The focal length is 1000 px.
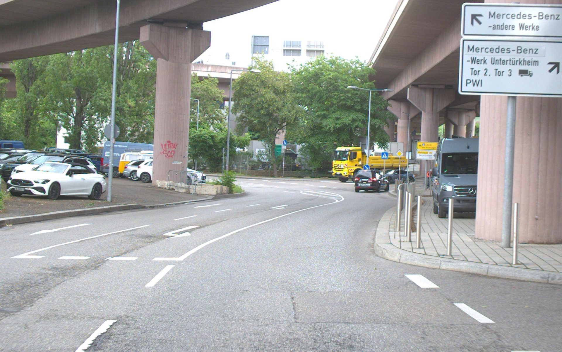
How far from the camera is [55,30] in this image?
70910mm

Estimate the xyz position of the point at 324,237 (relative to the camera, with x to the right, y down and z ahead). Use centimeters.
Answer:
(105, 148, 2294)

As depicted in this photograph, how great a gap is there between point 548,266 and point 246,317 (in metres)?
6.53

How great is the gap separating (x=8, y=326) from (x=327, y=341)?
312 cm

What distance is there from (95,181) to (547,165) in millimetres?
23746

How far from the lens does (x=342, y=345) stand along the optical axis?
8815 mm

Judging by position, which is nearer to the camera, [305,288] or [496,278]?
[305,288]

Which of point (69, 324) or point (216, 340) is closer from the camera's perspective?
point (216, 340)

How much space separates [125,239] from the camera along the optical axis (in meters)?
21.9

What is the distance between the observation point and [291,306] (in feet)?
37.7

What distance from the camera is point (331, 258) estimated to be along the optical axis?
694 inches

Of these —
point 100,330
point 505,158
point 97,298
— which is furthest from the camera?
point 505,158

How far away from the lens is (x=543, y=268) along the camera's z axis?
14.8 m

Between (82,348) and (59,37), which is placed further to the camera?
(59,37)

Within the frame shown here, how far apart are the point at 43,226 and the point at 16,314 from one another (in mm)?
16064

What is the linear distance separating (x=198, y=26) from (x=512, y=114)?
1604 inches

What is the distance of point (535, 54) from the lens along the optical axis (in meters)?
17.7

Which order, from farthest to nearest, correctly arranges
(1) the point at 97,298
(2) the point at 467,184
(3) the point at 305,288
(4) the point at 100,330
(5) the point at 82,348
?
(2) the point at 467,184, (3) the point at 305,288, (1) the point at 97,298, (4) the point at 100,330, (5) the point at 82,348

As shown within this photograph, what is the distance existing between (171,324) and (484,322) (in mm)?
3218

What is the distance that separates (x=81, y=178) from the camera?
38530mm

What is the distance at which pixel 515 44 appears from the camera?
1777 centimetres

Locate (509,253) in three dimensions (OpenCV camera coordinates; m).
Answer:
(3.95, 1.38, 17.16)

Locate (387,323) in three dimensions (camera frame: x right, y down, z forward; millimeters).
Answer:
(1077, 1495, 10013)
